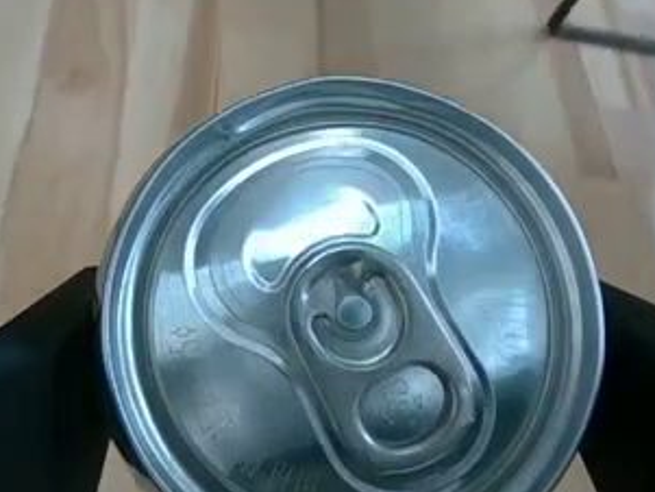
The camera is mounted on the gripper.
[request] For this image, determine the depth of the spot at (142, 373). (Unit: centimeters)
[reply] It's roughly 7.4 centimeters from the lens.
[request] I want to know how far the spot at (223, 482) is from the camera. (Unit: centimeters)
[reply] The spot at (223, 482) sits about 7.4 centimeters away.
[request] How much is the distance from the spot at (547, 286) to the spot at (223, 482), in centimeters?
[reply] The distance is about 4.1 centimeters.
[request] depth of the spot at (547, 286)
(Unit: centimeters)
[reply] Somewhere near 8.1 centimeters.
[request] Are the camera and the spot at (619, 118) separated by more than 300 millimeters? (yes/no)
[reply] yes
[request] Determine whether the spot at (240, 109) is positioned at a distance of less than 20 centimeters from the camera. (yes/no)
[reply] yes
